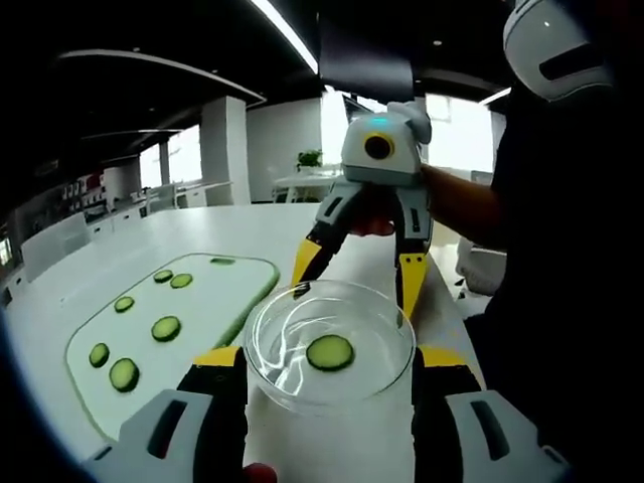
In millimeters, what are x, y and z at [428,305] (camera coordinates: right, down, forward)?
(98, 59, 188)

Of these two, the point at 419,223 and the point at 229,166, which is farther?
the point at 229,166

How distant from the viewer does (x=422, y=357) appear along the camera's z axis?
8.9 centimetres

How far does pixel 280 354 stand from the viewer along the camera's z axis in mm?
125

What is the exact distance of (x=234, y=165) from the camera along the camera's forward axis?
3.697 m

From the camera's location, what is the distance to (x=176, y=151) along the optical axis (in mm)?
4241

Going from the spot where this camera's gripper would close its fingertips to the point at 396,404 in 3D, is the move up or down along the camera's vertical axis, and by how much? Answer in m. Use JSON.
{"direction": "down", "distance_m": 0.046}

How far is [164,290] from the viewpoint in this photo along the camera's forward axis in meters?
0.205

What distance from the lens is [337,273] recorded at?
26.0cm

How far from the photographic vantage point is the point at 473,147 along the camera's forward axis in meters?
3.634

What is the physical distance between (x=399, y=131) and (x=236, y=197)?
4.234 m

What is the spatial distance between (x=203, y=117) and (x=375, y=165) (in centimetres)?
480.2

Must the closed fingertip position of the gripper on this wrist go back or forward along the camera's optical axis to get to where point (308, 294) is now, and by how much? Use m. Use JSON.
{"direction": "forward", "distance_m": 0.036}

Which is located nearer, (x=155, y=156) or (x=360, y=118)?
(x=360, y=118)

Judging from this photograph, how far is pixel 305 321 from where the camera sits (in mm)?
149

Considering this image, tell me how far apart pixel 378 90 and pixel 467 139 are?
4.469 meters

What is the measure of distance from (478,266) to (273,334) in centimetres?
106.6

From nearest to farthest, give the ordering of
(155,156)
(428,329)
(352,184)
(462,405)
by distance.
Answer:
(462,405) < (428,329) < (352,184) < (155,156)

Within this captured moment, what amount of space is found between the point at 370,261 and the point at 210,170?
14.373 ft

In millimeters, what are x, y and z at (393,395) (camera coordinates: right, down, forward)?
(40, 93, 103)

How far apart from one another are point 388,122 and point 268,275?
208 millimetres

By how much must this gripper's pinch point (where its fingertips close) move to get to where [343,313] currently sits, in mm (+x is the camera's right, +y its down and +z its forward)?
(14, 1, 32)

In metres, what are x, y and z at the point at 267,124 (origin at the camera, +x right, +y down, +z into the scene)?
(-1.477, -2.907, 4.386)

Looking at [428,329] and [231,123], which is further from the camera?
[231,123]

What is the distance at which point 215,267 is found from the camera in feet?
0.881

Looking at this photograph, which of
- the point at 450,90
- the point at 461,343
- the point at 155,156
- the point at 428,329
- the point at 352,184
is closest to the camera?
the point at 461,343

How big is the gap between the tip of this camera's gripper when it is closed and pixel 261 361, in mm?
46
